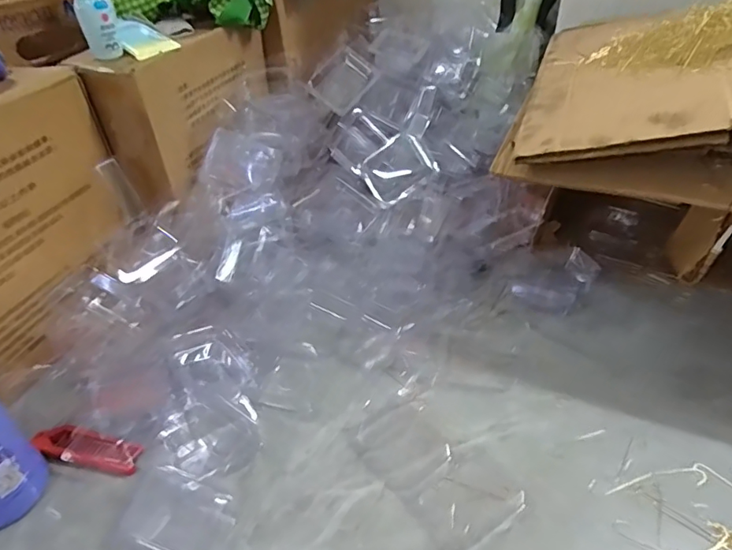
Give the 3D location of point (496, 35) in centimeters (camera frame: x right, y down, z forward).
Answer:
(21.9, -40.2, 85.8)

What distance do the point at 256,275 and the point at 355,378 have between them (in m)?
0.168

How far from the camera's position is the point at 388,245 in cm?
67.3

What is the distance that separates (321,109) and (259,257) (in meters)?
0.248

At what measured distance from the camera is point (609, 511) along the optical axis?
418 mm

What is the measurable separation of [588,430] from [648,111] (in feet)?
0.998

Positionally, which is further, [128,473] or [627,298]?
[627,298]

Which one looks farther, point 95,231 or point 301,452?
point 95,231

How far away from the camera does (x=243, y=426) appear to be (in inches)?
19.44

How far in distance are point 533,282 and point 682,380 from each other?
19.5 centimetres

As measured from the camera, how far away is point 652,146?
1.462 feet

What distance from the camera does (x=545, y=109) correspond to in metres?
0.546

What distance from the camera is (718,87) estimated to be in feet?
1.539

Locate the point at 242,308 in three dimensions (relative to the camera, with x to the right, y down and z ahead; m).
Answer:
(-0.143, 0.040, 0.573)

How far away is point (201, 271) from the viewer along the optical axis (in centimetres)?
58.5

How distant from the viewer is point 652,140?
0.443 meters

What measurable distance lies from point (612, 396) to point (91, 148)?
0.630m

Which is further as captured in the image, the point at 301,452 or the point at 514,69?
the point at 514,69

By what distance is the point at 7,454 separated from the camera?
0.397 metres

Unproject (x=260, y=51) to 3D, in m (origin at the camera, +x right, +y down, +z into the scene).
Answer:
(-0.159, -0.333, 0.754)

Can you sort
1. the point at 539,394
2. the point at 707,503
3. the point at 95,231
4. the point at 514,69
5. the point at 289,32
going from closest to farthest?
the point at 707,503 < the point at 539,394 < the point at 95,231 < the point at 289,32 < the point at 514,69

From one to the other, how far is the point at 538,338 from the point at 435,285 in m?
0.136

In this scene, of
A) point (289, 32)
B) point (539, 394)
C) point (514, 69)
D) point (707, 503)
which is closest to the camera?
point (707, 503)
